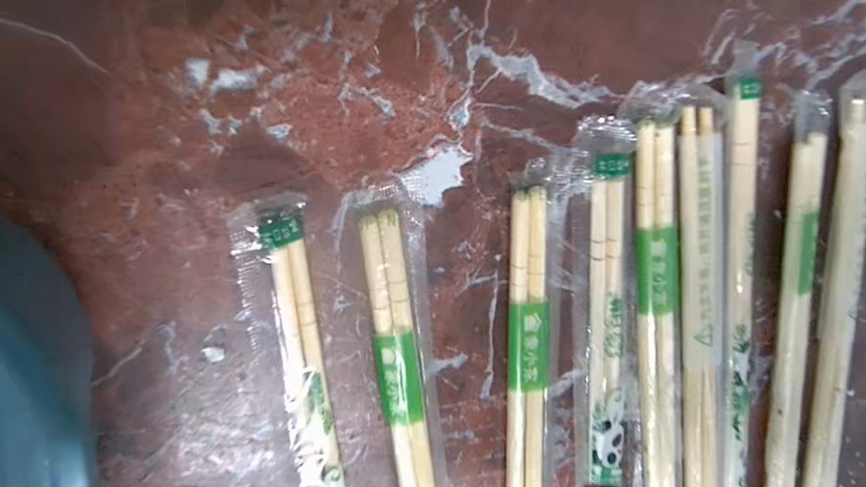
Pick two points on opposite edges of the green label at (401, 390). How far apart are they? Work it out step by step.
Real size ≈ 2.6 cm
Edges: (395, 335), (405, 424)
Size in the image = √((405 − 395)² + (424 − 335)²) = 90 px
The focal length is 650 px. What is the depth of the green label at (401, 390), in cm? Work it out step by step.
Depth = focal length × real size ÷ size in the image = 650 × 2.6 ÷ 90 = 18.8 cm
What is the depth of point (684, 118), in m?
0.20
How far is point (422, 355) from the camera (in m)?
0.19
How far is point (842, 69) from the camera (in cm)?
22.0
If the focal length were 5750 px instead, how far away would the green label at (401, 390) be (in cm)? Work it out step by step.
Depth = focal length × real size ÷ size in the image = 5750 × 2.6 ÷ 90 = 166.1 cm
